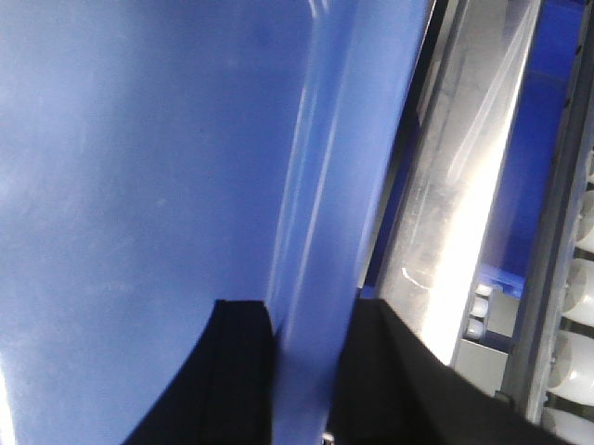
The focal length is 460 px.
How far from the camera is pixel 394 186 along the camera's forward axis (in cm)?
20.6

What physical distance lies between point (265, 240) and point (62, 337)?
0.08 metres

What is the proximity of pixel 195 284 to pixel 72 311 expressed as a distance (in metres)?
0.04

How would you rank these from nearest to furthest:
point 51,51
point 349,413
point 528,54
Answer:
point 349,413 → point 51,51 → point 528,54

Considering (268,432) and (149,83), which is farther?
(149,83)

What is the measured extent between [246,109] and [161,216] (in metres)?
0.05

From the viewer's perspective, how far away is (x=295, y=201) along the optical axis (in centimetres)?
16.5

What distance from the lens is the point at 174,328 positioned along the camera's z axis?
173mm

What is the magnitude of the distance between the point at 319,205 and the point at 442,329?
123 millimetres

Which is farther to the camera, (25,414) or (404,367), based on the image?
(25,414)

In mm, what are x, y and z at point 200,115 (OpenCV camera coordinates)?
(-35, -33, 168)

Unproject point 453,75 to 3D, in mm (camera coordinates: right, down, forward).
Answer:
(71, -59, 209)

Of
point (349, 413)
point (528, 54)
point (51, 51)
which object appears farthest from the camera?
point (528, 54)

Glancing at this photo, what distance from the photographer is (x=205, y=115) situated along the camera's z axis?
0.17m

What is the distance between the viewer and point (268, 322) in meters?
0.10

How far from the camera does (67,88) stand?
6.57 inches

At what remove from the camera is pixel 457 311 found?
194 mm

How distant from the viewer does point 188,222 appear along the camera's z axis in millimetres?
169

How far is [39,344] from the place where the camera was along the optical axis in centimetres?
17.1

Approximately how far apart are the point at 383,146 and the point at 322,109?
0.07m

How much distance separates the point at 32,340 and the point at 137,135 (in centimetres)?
8.5

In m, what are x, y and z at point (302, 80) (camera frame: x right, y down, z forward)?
(0.002, -0.047, 0.172)

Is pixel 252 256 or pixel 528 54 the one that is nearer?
pixel 252 256
